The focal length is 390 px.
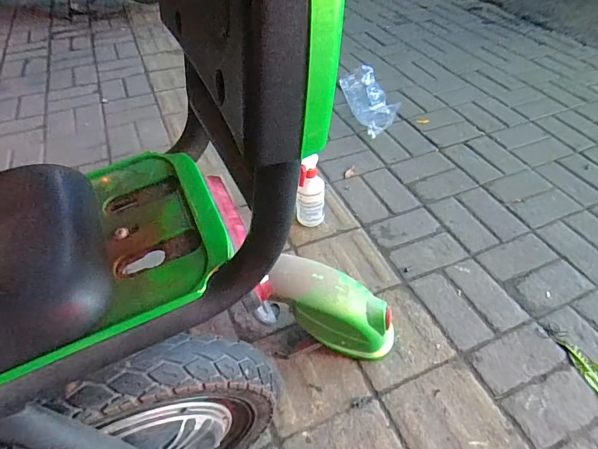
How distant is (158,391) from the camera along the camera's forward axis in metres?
0.364

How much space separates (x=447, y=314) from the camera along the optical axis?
85.9cm

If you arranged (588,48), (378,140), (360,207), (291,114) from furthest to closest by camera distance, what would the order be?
(588,48) > (378,140) > (360,207) > (291,114)

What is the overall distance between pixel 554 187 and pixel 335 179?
64.6 centimetres

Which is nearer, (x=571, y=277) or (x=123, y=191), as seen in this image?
(x=123, y=191)

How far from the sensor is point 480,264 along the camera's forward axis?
3.165ft

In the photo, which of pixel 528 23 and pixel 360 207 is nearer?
pixel 360 207

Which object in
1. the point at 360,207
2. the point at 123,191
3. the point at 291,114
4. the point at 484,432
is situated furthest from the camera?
the point at 360,207

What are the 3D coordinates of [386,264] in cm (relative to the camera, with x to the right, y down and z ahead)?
(21.5, 9.9, 95.9)

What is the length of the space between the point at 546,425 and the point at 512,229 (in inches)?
19.90

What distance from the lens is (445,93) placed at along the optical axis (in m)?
1.550

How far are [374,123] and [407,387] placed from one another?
0.898 metres

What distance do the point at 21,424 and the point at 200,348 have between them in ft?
0.649

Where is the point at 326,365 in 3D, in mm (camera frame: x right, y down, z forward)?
(55, 283, 779)

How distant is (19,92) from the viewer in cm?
161.2

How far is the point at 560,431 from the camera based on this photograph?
70.0 centimetres

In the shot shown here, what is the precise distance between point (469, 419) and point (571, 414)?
192 millimetres

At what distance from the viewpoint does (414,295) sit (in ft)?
2.938

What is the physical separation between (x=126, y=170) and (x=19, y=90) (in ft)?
5.825

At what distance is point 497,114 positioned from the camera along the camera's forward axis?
4.674ft

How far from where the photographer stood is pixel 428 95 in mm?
1540

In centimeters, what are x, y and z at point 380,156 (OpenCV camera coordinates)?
(26.2, -21.9, 125.7)

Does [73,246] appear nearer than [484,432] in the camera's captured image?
Yes
